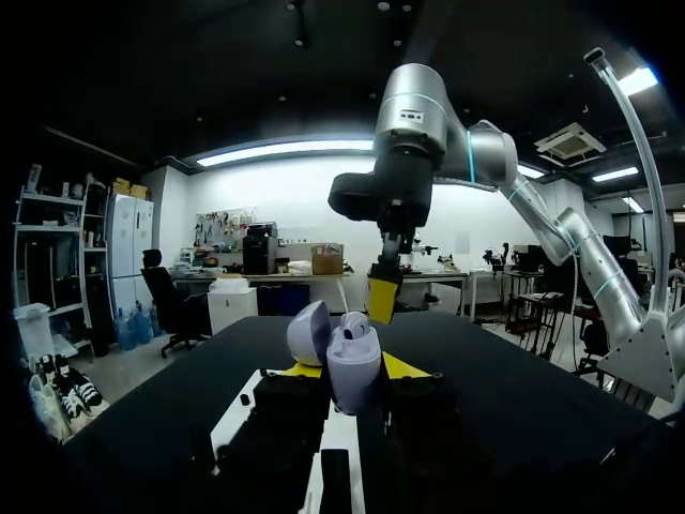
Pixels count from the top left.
**Point column 412, row 352 — depth?
Options: 105 centimeters | 26 centimeters | 66 centimeters | 42 centimeters**
42 centimeters

**What distance is there between point column 412, row 352 and point column 477, row 220?
Options: 345 centimeters | 33 centimeters | 72 centimeters | 158 centimeters**
345 centimeters

**camera to point column 443, row 190 longer than camera to point column 200, row 278?
Options: Yes | No**
Yes

**How far away from the viewer does point column 477, row 220 sit?
Options: 320 centimeters | 667 centimeters**
320 centimeters

